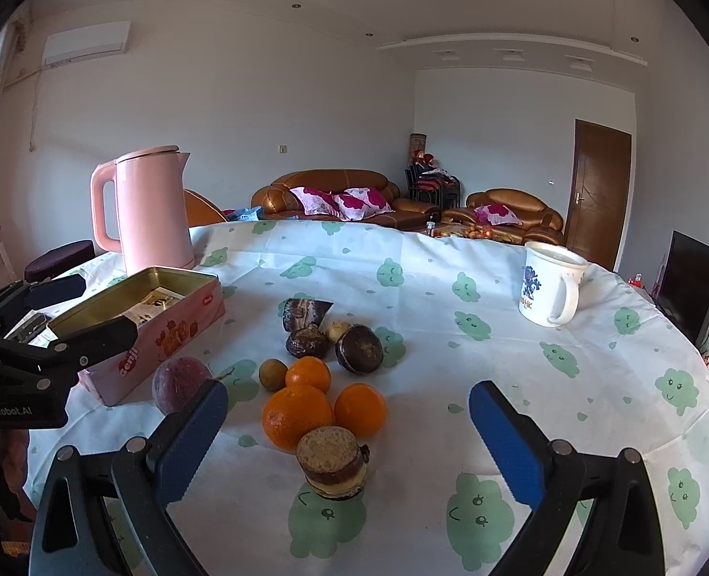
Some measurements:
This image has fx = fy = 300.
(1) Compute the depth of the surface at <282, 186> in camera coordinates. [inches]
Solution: 105.9
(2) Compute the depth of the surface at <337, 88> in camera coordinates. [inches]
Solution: 118.9
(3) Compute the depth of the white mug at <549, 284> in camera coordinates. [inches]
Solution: 12.4
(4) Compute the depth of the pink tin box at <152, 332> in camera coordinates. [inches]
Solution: 9.0
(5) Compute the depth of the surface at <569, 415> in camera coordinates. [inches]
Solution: 7.5
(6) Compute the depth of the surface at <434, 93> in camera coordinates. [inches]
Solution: 152.1
